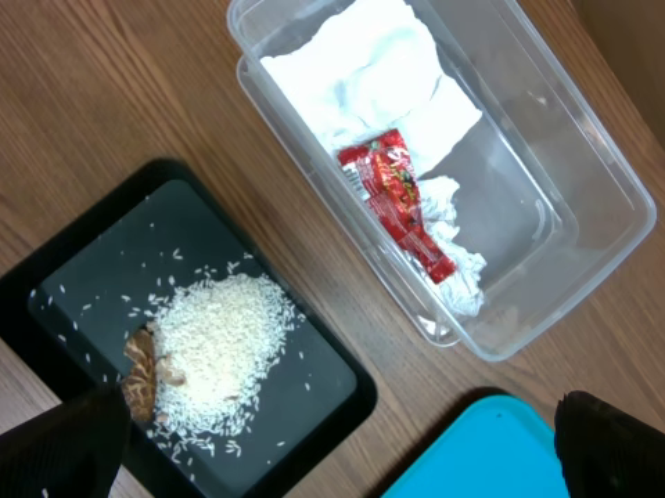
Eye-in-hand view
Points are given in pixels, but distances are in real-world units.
- line length pixel (75, 471) to pixel (570, 473): 9.4 centimeters
- line length pixel (259, 257) to pixel (168, 361): 11.6 centimeters
- line length pixel (421, 428) to pixel (503, 429): 8.1 centimeters
